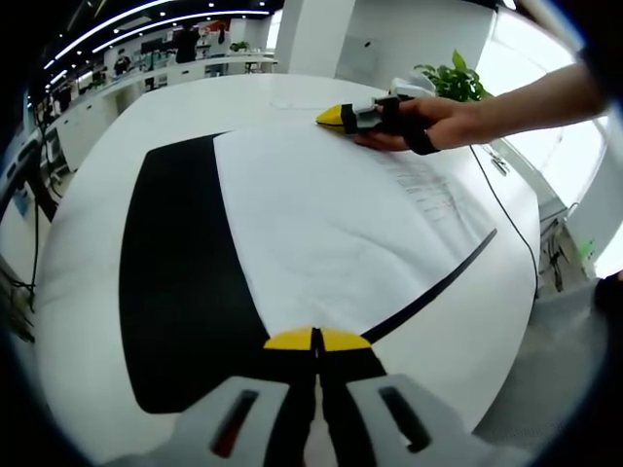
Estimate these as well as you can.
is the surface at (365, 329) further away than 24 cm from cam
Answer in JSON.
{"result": false}

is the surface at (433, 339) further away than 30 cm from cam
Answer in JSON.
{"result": false}

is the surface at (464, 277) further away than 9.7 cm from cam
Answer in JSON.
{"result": true}

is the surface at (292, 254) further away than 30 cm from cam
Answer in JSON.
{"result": false}

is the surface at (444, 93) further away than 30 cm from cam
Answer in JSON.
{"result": true}

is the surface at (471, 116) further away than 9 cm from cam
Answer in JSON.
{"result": true}

